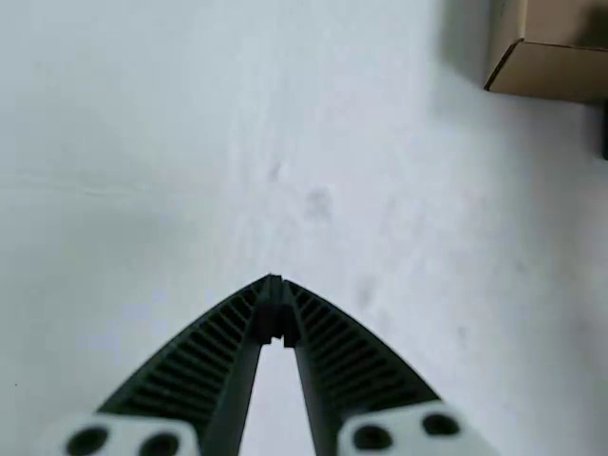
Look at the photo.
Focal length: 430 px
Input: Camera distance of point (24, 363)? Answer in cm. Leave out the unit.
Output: 25.4
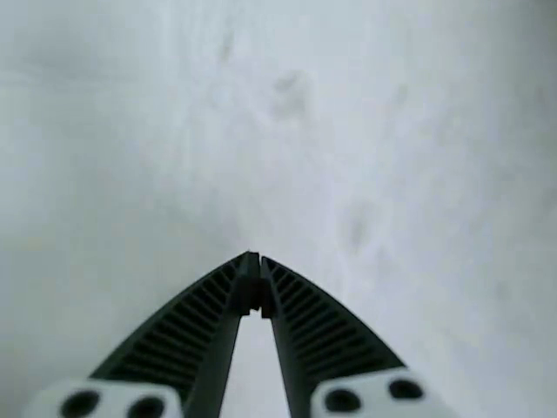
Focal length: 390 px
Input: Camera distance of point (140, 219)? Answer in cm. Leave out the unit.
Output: 16.1
